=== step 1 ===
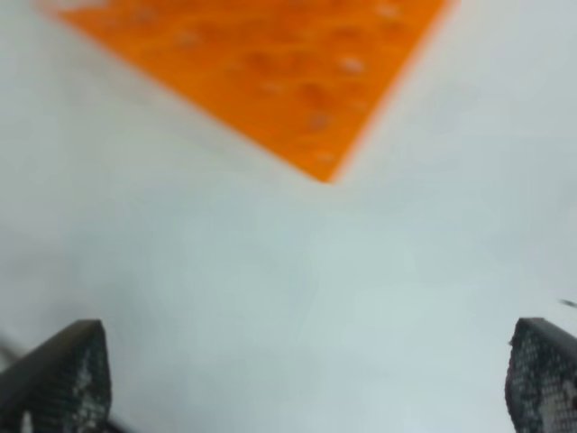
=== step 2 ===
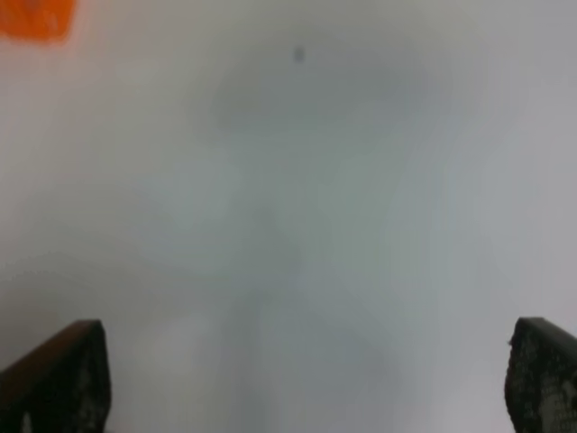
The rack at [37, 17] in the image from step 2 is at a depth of 37.3 cm.
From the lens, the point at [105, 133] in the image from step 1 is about 38.7 cm away.
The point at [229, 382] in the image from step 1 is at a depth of 37.2 cm.
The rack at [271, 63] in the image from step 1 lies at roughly 32.3 cm from the camera.
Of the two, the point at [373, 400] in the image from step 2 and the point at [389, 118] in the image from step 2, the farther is the point at [389, 118] in the image from step 2.
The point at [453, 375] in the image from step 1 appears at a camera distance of 34.7 cm.
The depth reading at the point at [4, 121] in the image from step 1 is 40.0 cm.
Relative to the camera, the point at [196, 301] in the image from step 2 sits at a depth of 33.7 cm.
